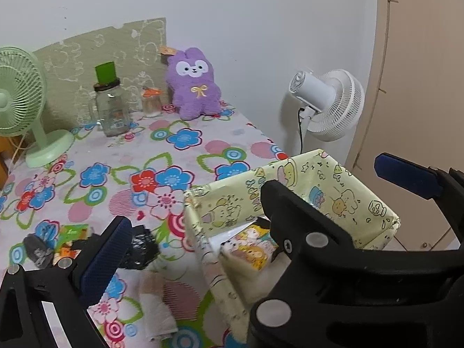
If an object at the centre and the green lid were listed from left to right, would the green lid be listed before or after the centre object? Answer: Before
Seen from the camera, does reaching the green lid from its left put the hand between the purple plush bunny and the green lid? Answer: No
If an outpainting tool extended the scene outward past the purple plush bunny, away from the white fan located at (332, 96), which border would grow, right or left? Answer: Left
